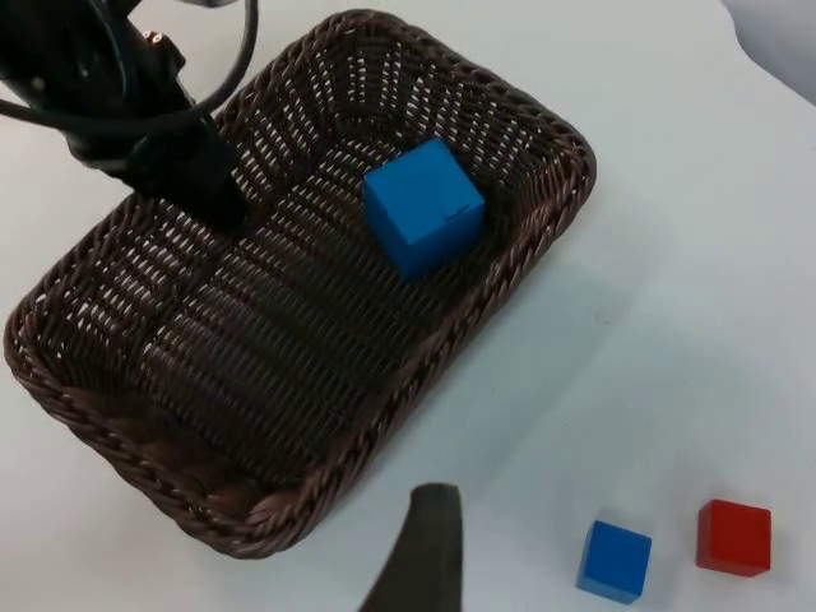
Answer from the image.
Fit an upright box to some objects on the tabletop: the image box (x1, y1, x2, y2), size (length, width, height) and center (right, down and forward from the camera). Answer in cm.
1. red cube: [696, 500, 771, 578], [3.1, 3.1, 2.9], [16.1, 12.0, 39.4] cm

